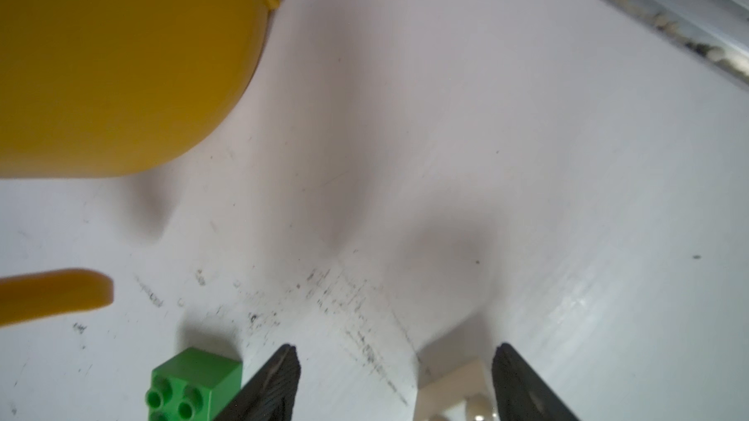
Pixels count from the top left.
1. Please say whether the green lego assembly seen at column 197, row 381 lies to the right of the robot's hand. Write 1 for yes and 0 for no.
0
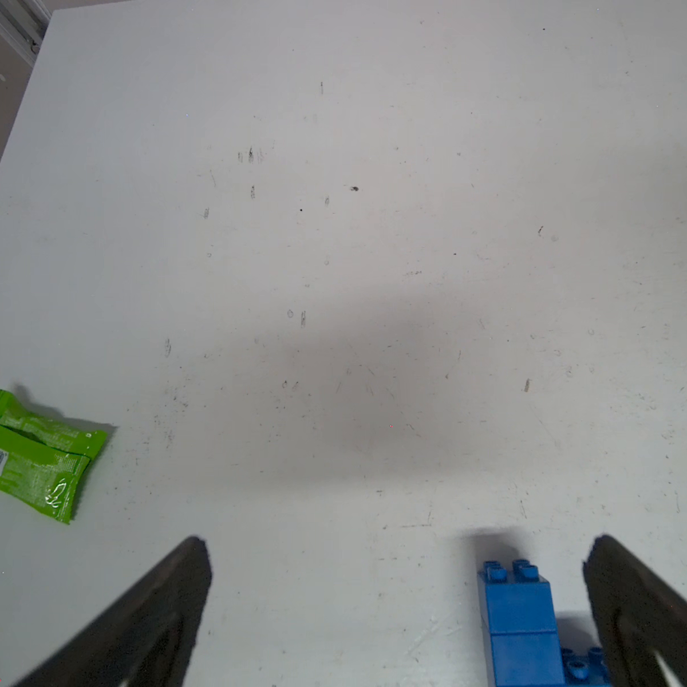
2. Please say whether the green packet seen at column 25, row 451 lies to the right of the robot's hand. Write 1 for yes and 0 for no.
0
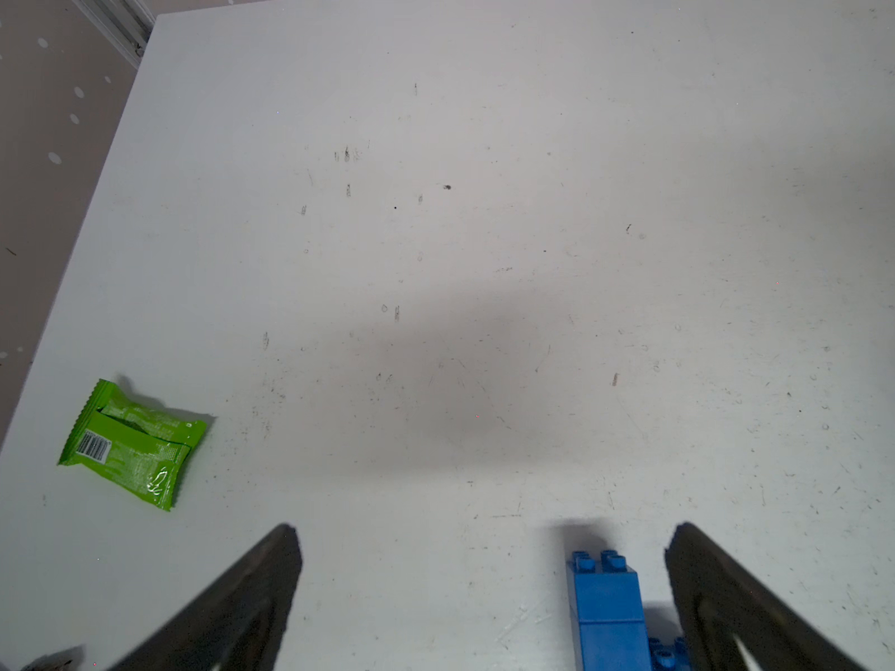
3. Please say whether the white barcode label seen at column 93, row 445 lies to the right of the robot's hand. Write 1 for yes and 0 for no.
0
